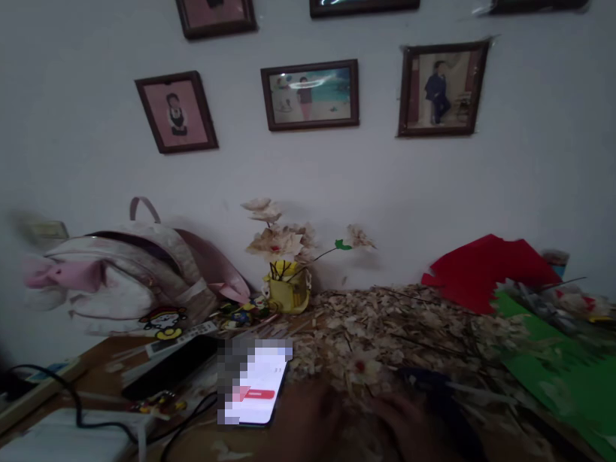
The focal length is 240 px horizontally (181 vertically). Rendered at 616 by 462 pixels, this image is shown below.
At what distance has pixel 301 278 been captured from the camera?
59.0 cm

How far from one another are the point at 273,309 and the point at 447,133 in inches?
25.66

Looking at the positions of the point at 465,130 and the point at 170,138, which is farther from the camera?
the point at 170,138

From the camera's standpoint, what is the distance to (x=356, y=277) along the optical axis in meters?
0.638

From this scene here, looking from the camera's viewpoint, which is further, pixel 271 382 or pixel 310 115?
pixel 310 115

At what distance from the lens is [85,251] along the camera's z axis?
0.444 metres

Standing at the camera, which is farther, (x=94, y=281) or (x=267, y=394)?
(x=94, y=281)

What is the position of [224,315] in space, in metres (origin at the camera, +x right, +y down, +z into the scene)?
(-0.194, 0.268, 0.575)

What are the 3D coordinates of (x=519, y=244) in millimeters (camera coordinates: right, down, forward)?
(502, 43, 512)

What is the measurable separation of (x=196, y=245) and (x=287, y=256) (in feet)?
1.404

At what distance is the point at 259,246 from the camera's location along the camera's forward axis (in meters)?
0.354

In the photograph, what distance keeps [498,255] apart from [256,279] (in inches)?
24.90

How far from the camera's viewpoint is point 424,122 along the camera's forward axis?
18.63 inches

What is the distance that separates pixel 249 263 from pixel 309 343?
0.317m

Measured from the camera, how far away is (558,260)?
491mm

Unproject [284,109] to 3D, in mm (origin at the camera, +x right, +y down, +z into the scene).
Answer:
(-49, -354, 526)

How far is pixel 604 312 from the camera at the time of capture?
349 millimetres

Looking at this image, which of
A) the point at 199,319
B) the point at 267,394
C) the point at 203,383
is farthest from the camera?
the point at 199,319

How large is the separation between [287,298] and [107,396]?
0.336m

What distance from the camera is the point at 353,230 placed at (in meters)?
0.470

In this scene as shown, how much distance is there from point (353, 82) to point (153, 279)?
2.143 feet

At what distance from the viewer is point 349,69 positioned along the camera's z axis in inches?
18.58

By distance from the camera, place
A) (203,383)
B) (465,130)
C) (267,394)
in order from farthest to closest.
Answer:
(465,130), (203,383), (267,394)
